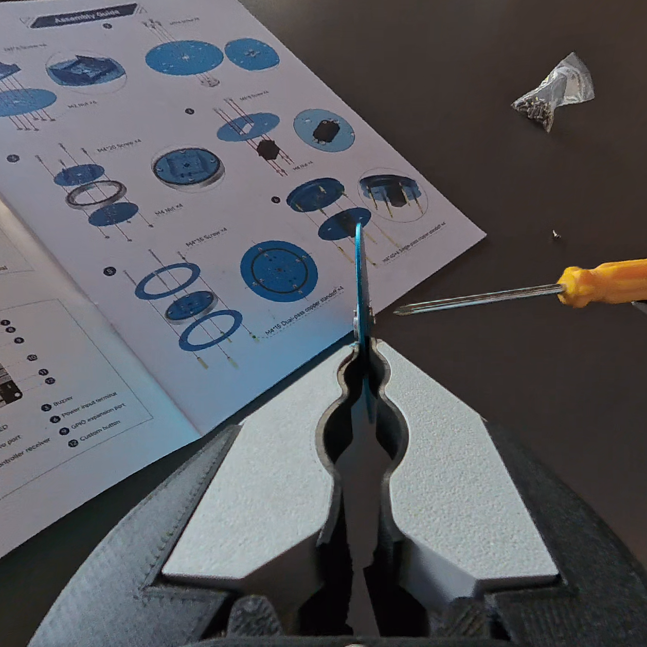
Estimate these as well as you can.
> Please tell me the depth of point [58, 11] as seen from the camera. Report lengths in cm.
30.8 cm
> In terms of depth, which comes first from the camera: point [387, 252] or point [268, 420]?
point [268, 420]
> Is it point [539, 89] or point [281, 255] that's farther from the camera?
point [539, 89]
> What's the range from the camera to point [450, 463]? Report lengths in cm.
7.9 cm
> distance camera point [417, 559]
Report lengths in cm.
6.2 cm
